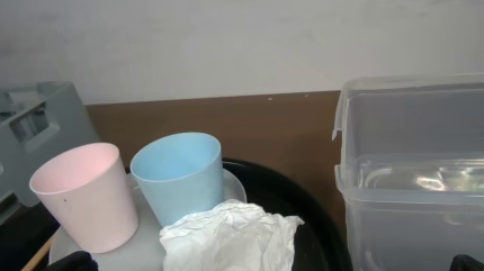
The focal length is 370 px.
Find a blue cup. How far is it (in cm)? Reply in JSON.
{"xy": [176, 166], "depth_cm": 34.5}
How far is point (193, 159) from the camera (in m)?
0.346
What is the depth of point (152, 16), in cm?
60.8
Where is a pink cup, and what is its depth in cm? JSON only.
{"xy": [71, 193], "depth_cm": 29.1}
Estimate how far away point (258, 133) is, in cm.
52.4
